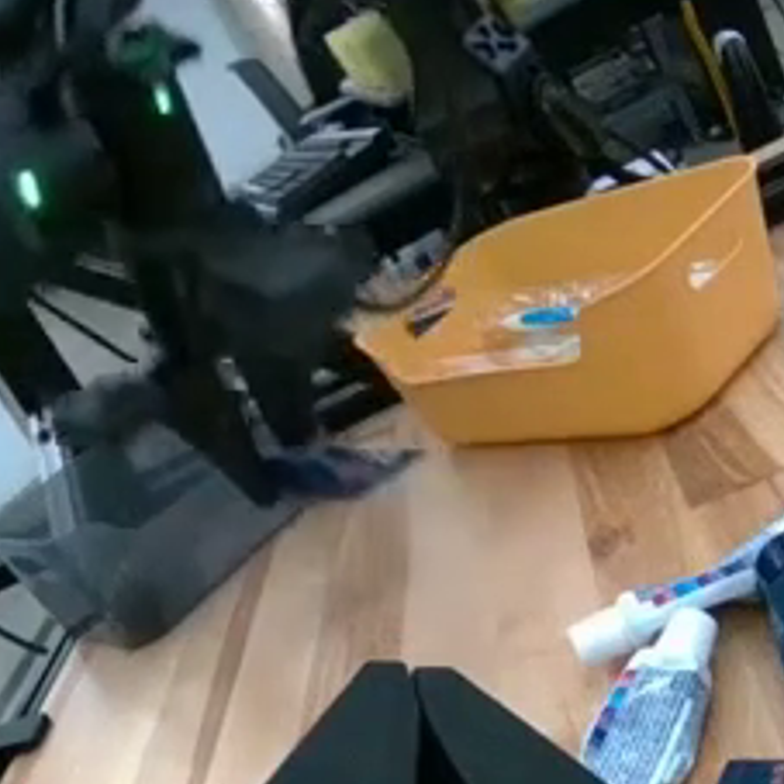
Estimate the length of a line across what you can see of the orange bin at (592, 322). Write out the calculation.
True span ≈ 20.2 cm
Edge pixels: (390, 381), (772, 270)
Span in pixels = √((772 − 390)² + (381 − 270)²) = 398 px
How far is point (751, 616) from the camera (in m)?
0.382
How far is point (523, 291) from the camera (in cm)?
68.9
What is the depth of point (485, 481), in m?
0.593
